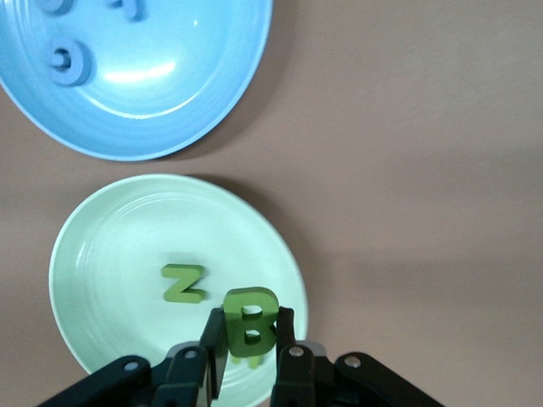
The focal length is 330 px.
Question: Camera-to-spot at pixel (146, 121) range?
Answer: 0.238 meters.

Question: Give me the depth of the spot at pixel (21, 220).
Answer: 0.281 meters.

Question: From this vantage point, how far off is the spot at pixel (277, 390)?
Answer: 0.089 meters.

Question: Camera distance of the spot at pixel (294, 38)?
Answer: 0.222 meters.

Question: How far does the spot at pixel (82, 42) lie from the point of view of this shot?
Answer: 0.234 meters.

Question: What depth would a depth sensor at the camera report for the spot at pixel (198, 152)?
Answer: 0.247 meters.

